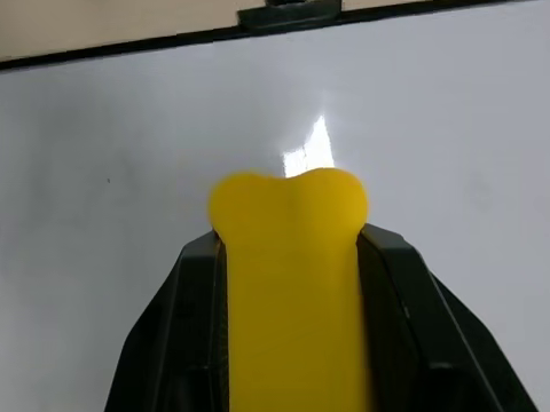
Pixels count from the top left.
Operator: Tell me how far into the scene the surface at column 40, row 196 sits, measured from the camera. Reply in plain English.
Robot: The camera is 0.112 m from the surface at column 40, row 196.
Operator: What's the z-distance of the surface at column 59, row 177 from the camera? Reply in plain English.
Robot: Approximately 0.114 m.
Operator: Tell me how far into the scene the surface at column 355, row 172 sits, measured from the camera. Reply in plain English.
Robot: That's 0.114 m.
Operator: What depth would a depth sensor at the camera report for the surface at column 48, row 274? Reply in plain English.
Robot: Roughly 0.105 m from the viewpoint.
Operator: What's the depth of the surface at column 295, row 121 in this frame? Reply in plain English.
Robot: About 0.119 m.
